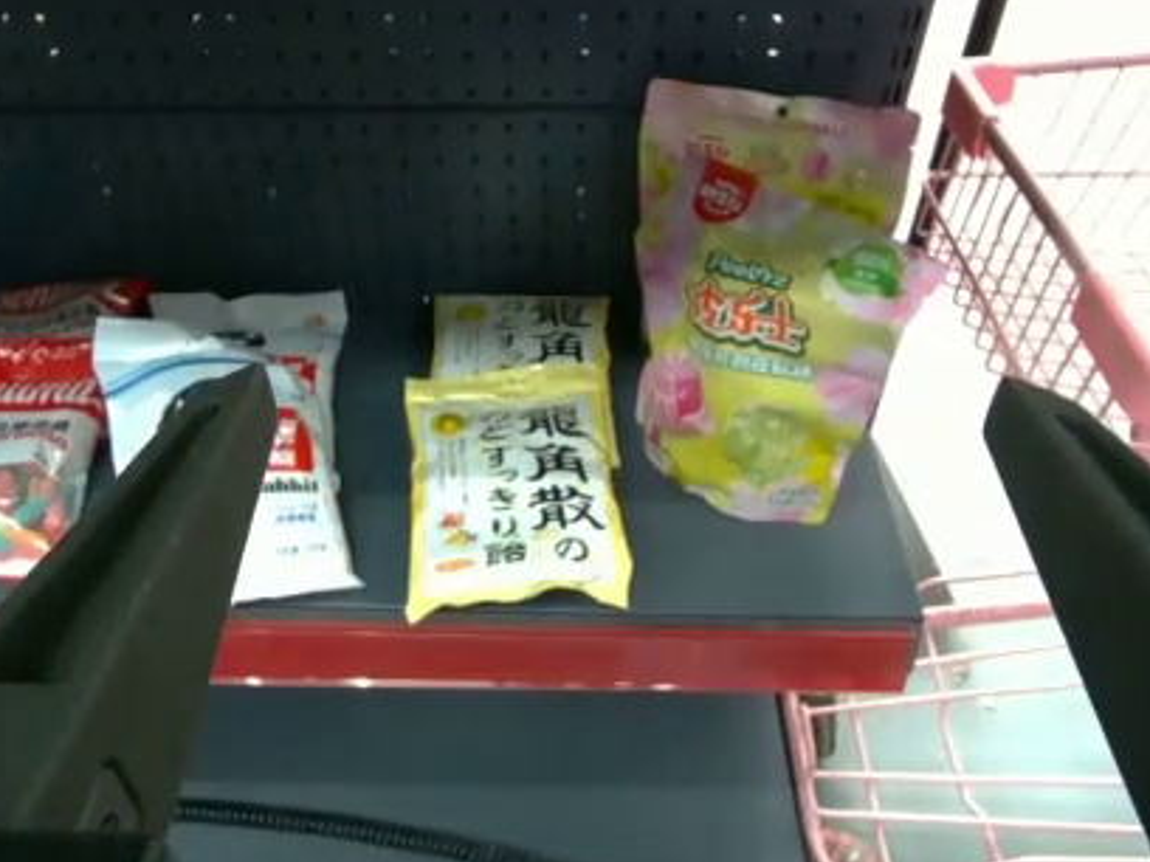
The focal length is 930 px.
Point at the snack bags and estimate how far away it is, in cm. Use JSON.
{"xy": [511, 457], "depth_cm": 56.7}
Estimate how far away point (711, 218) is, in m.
0.521
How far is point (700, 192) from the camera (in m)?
0.527
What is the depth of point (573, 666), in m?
0.517
